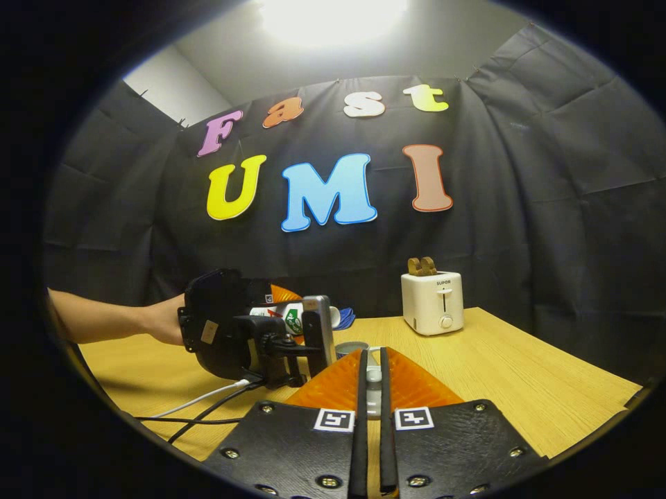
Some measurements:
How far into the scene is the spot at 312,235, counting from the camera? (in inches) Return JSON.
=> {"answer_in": 30.5}
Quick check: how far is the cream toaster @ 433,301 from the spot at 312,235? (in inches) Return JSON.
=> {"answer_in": 19.0}
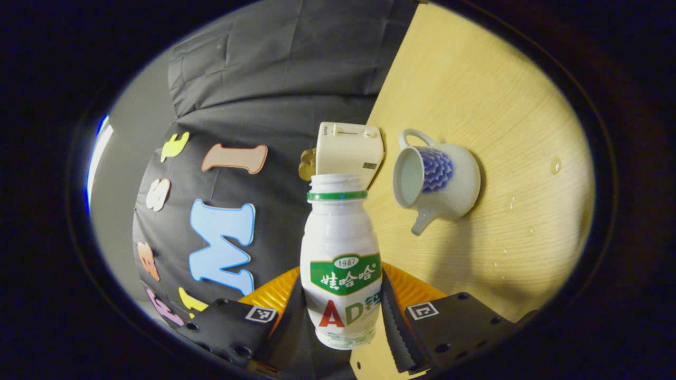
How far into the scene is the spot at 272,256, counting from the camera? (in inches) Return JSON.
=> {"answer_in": 17.4}
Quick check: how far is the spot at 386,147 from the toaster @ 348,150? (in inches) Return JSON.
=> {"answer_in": 3.5}
